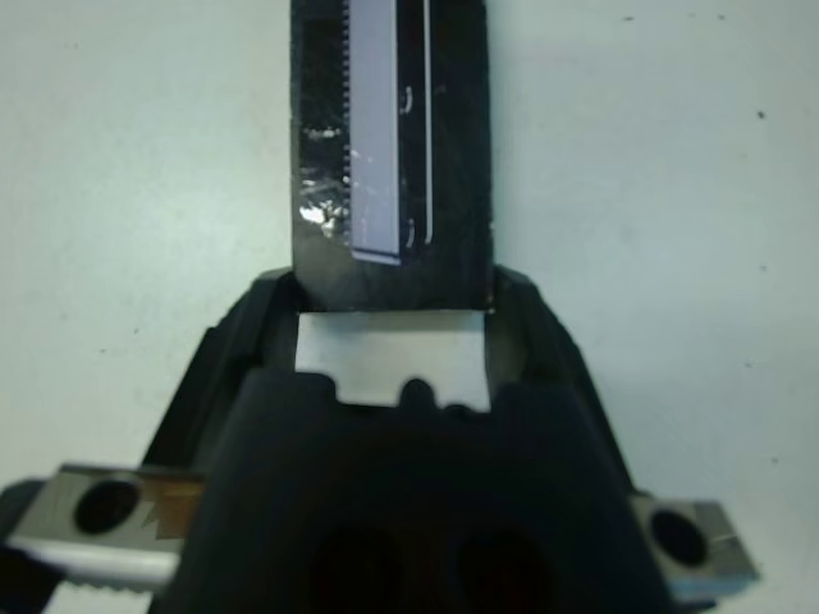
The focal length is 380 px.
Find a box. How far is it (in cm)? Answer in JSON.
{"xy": [390, 77], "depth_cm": 11.1}
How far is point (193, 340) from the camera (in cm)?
14.0
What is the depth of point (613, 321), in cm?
12.9
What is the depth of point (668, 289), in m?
0.129
